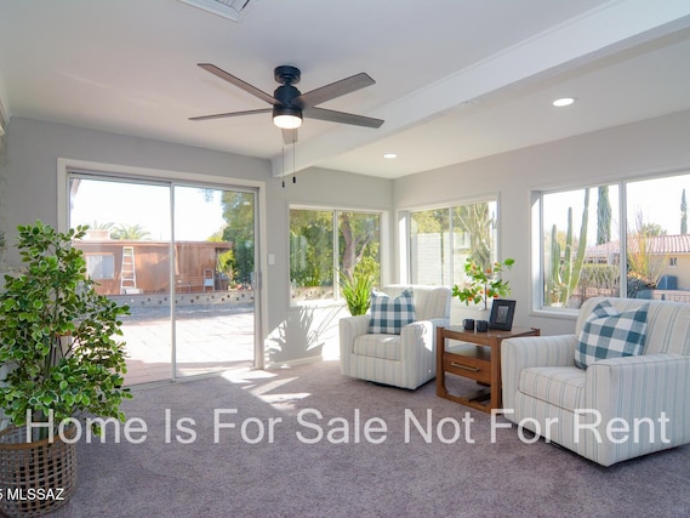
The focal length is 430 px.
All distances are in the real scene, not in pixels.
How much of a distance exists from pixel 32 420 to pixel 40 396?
0.30 meters

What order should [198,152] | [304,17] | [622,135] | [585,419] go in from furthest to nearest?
[198,152], [622,135], [585,419], [304,17]

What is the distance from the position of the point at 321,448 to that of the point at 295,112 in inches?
81.0

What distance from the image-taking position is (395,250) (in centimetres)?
600

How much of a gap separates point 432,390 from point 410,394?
0.25 metres

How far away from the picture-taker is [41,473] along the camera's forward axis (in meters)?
2.11

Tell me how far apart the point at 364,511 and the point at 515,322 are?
9.78 feet

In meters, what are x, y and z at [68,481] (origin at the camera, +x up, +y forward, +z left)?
(-1.13, 2.20, 1.41)

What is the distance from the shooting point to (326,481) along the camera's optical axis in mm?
2359

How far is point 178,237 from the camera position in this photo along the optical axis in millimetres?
4385

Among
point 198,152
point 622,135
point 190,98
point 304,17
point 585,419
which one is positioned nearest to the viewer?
point 304,17

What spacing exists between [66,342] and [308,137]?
111 inches

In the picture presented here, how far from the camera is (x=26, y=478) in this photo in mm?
2059

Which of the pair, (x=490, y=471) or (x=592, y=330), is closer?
(x=490, y=471)

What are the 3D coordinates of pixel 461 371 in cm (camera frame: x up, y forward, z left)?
(-93, 357, -96)

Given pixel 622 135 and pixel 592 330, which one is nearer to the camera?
pixel 592 330

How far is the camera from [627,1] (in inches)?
77.1

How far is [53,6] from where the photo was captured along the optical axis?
2011 mm

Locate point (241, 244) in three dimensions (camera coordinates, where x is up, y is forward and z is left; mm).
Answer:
(161, 4810, 1144)

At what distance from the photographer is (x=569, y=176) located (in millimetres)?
4076

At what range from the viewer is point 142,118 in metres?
3.50

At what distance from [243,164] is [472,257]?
2838mm

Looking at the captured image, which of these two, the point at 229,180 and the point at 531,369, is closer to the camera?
the point at 531,369
